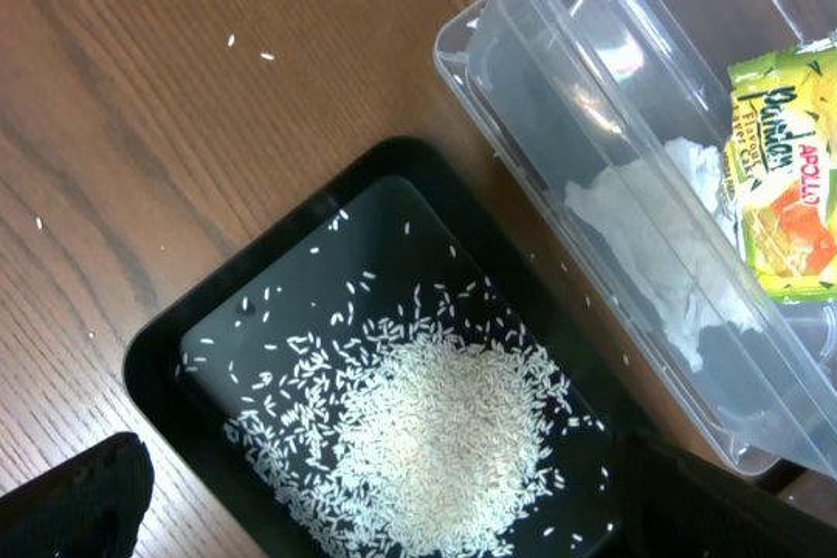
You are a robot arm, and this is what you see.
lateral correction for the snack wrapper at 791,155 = right
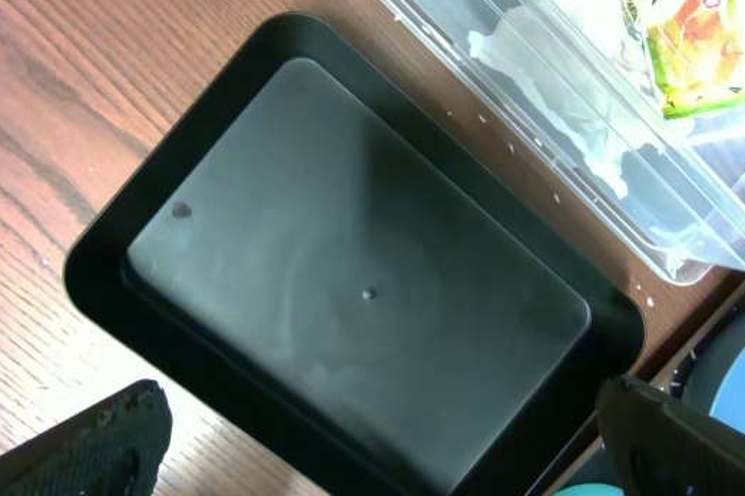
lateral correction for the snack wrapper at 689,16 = right
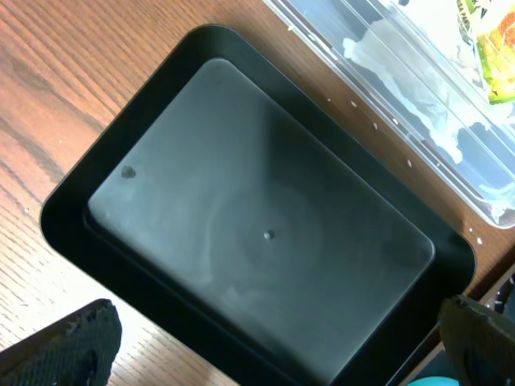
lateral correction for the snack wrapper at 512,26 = right
